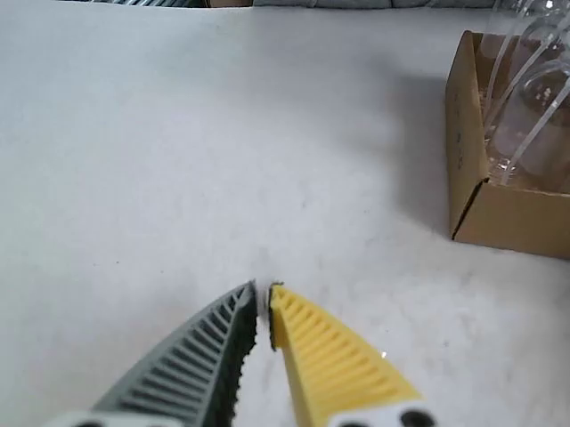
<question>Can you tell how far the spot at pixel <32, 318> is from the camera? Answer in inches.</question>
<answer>about 9.5 inches</answer>
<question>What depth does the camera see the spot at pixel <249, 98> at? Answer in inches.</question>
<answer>about 14.5 inches</answer>
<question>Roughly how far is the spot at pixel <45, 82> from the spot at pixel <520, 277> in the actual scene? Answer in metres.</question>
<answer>about 0.436 metres</answer>
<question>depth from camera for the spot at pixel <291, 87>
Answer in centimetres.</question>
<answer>about 37.8 centimetres</answer>
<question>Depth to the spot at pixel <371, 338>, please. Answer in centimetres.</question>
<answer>about 23.2 centimetres</answer>
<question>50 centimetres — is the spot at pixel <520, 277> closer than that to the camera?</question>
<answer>yes</answer>
